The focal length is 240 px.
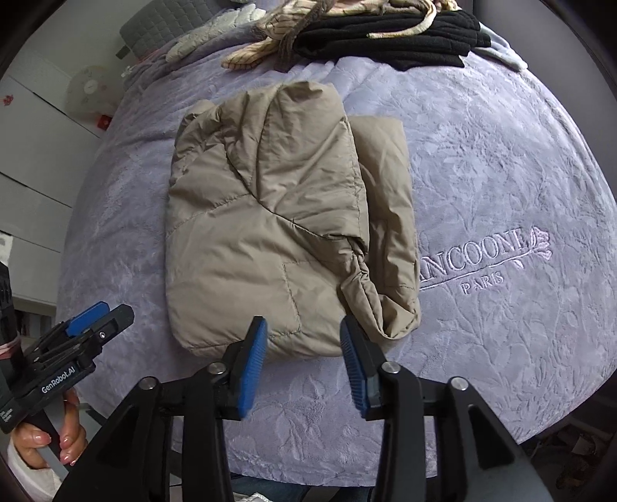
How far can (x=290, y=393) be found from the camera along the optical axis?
228 millimetres

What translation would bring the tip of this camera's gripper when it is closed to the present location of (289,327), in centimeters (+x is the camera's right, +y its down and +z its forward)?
(-1.2, 1.0, 3.7)

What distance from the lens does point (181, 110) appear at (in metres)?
0.515

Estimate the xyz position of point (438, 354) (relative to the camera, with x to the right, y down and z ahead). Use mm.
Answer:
(137, 94, 201)

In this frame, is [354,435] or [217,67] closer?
[354,435]

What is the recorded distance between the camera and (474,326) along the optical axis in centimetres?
19.9

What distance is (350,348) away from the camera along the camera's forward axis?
96 millimetres

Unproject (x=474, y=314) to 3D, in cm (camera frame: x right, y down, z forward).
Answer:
(18.4, 5.7, 20.4)

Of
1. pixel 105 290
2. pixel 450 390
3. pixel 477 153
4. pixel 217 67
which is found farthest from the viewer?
pixel 217 67

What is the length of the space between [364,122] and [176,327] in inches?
10.33

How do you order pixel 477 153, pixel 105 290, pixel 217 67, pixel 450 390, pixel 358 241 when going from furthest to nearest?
pixel 217 67
pixel 105 290
pixel 477 153
pixel 358 241
pixel 450 390

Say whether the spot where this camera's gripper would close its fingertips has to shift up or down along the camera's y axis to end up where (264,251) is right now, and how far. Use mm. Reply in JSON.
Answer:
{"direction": "up", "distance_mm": 44}

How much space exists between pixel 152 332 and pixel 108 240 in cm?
30.9

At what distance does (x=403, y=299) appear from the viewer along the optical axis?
16.7 centimetres

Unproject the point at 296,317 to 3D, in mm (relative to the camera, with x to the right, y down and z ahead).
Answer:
(-6, 41, 169)

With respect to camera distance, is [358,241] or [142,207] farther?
[142,207]

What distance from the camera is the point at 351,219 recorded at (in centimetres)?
17.4

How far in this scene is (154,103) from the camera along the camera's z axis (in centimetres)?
60.3

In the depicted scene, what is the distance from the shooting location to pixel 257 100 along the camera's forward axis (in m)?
0.190

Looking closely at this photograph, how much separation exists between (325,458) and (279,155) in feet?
0.988

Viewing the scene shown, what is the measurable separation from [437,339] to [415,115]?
31.7 centimetres

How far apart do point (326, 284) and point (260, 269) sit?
5.1 cm

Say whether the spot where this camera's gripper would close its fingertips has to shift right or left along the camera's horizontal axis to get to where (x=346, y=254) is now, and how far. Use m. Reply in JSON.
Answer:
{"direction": "right", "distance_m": 0.030}

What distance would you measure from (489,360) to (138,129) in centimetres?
101.7

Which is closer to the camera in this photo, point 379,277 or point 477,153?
point 379,277

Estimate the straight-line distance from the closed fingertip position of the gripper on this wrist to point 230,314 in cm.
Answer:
7.4

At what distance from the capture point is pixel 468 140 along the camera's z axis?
25.6 centimetres
